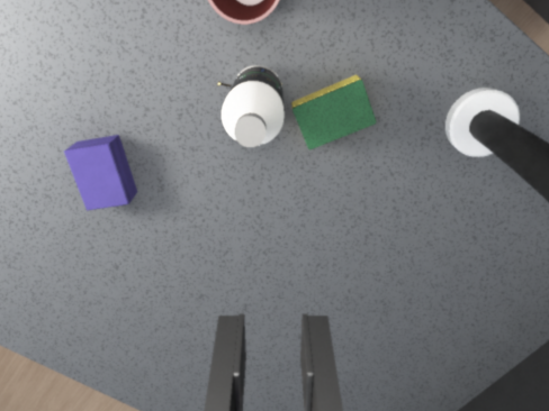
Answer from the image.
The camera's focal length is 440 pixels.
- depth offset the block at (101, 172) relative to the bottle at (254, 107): 6 in
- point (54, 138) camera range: 24 in
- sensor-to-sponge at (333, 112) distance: 22 in
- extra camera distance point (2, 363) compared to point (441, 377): 44 in
